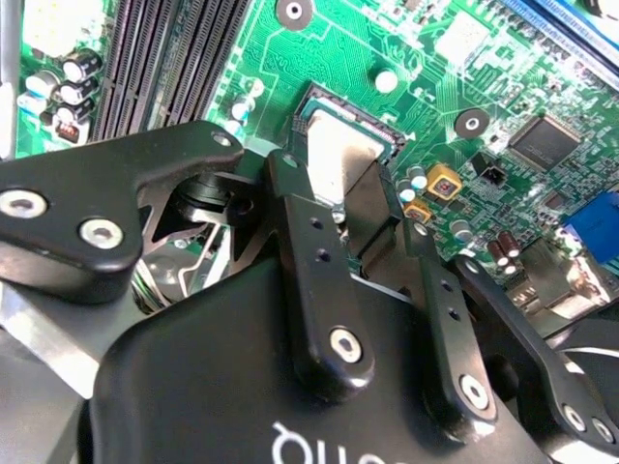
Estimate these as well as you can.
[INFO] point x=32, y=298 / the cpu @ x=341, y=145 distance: 110 millimetres
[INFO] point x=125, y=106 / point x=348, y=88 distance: 82 millimetres
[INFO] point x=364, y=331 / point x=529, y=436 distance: 46 millimetres
